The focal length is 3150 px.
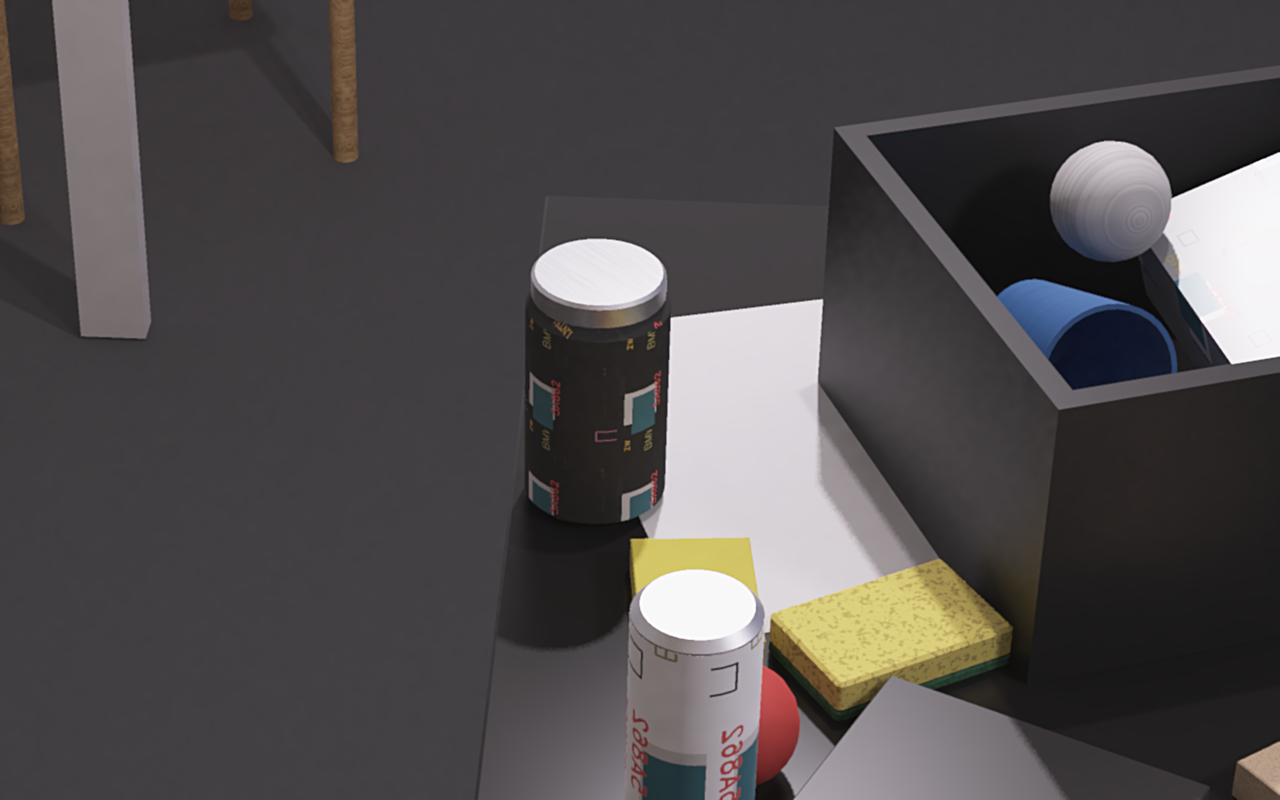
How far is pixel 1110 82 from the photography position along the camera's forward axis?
146.63 inches

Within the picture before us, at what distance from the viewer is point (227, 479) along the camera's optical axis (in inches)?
117.84

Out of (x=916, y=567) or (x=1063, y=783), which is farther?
(x=916, y=567)

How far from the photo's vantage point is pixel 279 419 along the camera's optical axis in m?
3.08

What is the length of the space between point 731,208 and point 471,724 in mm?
799

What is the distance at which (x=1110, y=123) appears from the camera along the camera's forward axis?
1.81 m

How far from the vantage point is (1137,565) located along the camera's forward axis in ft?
5.27

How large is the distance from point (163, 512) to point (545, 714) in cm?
140.6

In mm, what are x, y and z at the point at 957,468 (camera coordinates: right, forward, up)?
(168, 1672, -36)

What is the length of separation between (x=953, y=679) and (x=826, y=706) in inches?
2.81

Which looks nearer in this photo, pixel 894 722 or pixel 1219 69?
pixel 894 722

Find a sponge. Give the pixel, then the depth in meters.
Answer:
(889, 637), 1.616 meters

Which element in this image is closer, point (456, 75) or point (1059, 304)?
point (1059, 304)

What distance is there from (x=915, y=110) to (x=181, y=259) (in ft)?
2.91

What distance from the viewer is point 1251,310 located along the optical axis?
5.593 feet

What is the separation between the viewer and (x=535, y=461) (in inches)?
67.91

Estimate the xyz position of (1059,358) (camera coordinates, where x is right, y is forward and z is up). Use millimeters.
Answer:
(234, 1758, 23)

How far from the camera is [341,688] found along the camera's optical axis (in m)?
2.73
